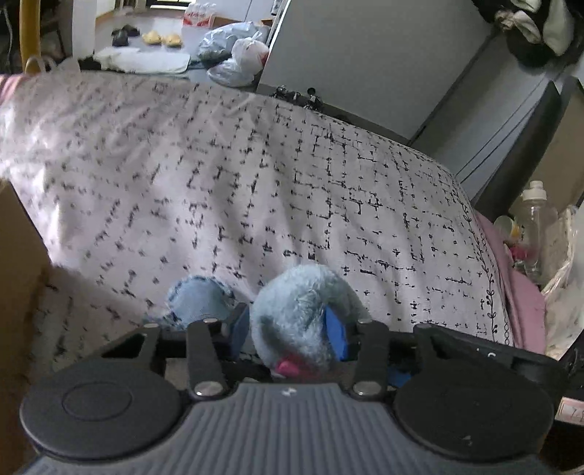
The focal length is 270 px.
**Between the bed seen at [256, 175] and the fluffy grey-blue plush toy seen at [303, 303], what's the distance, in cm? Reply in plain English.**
The real-world distance between the bed seen at [256, 175] and the fluffy grey-blue plush toy seen at [303, 303] is approximately 17.4cm.

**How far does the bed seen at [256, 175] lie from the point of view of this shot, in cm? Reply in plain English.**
Relative to the camera, the bed seen at [256, 175] sits at a depth of 27.6cm.

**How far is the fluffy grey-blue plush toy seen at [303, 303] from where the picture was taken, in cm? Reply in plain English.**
The fluffy grey-blue plush toy seen at [303, 303] is at a depth of 14.2cm.

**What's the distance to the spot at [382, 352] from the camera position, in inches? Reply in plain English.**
From where the picture was taken, the spot at [382, 352] is about 3.0in away.

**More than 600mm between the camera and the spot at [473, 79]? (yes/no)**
yes

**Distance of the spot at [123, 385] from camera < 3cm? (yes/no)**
no

